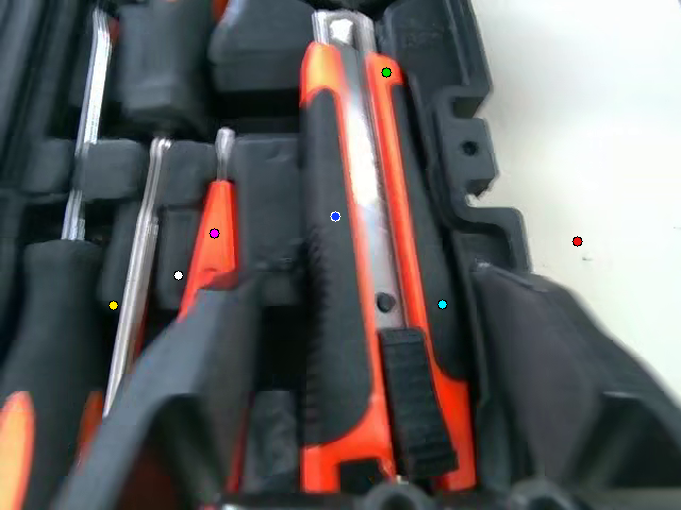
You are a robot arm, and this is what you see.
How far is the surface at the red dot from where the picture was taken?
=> 13.2 cm
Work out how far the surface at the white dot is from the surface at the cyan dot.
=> 6.8 cm
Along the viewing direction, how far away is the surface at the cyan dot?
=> 10.0 cm
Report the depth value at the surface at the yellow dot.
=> 10.7 cm
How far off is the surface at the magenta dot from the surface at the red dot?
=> 11.0 cm
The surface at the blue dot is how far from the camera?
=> 10.3 cm
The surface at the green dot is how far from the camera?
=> 12.2 cm
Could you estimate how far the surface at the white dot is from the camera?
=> 11.0 cm
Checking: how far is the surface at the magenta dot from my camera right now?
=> 10.9 cm
